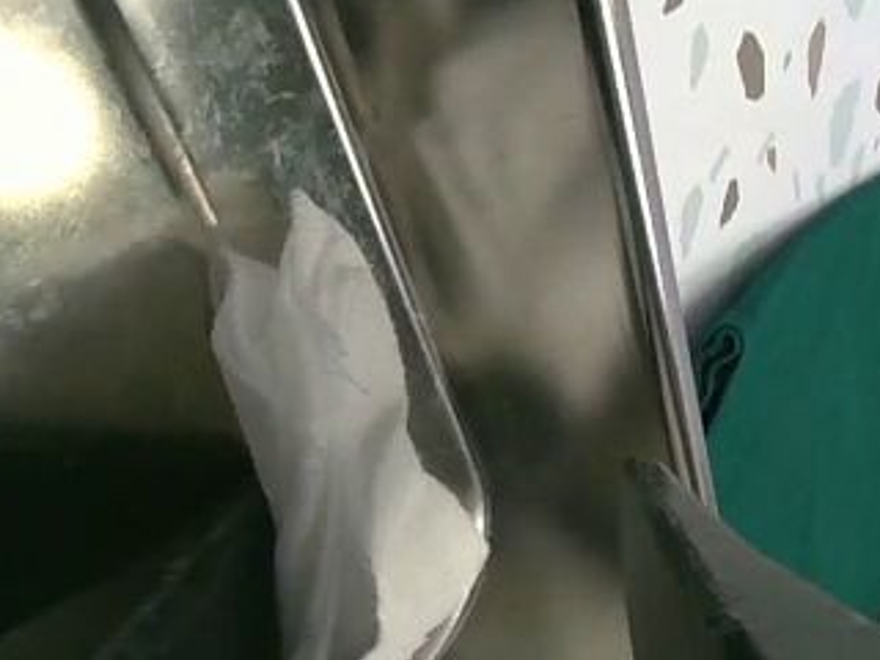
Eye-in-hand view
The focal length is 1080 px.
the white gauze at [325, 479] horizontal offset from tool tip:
left by 0.6 in
